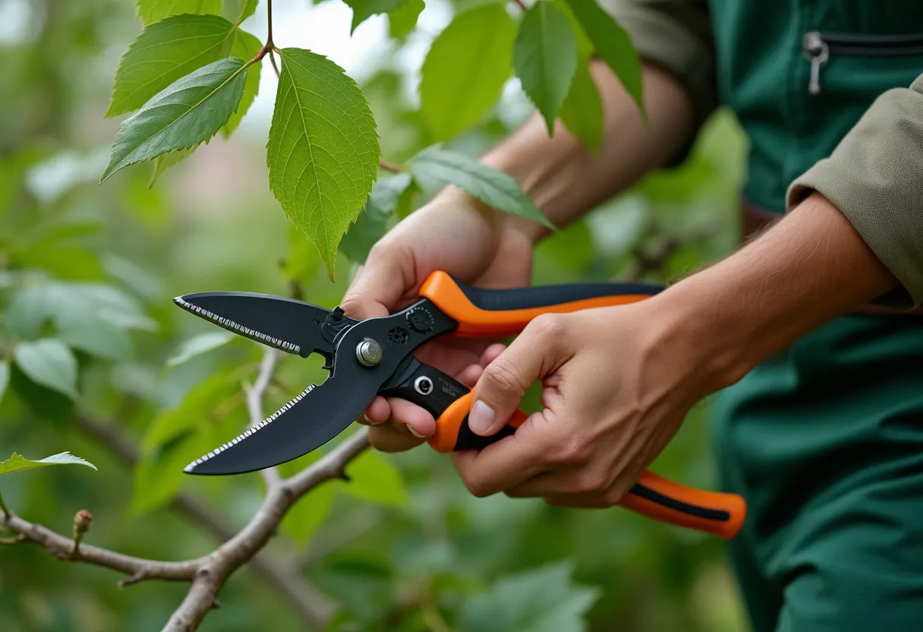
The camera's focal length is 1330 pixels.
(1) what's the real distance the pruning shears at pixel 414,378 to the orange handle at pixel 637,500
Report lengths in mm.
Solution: ~99 millimetres
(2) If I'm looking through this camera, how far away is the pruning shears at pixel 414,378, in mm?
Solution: Roughly 485 millimetres.
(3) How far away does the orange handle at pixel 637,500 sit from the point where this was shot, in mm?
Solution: Depth: 506 millimetres.
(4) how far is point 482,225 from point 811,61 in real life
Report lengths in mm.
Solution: About 141 millimetres, straight-line.
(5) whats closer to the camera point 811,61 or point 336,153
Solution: Pretty sure it's point 336,153.
